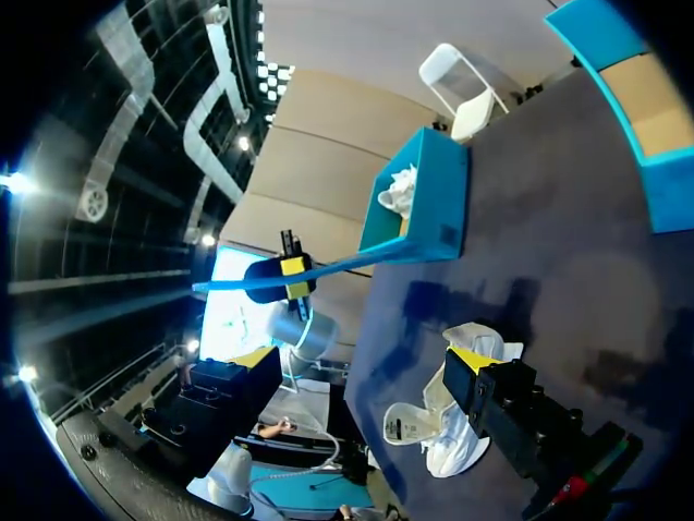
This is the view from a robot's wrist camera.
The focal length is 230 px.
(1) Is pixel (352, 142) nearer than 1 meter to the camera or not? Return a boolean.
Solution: false
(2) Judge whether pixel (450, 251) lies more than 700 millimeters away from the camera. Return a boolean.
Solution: false
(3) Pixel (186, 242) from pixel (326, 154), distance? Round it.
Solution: It comes to 455 centimeters.
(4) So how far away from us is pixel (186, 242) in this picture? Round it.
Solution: Roughly 474 centimeters.
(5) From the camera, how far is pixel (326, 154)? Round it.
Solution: About 232 centimeters from the camera.
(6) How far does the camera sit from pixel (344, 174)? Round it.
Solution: 238 centimeters or so.
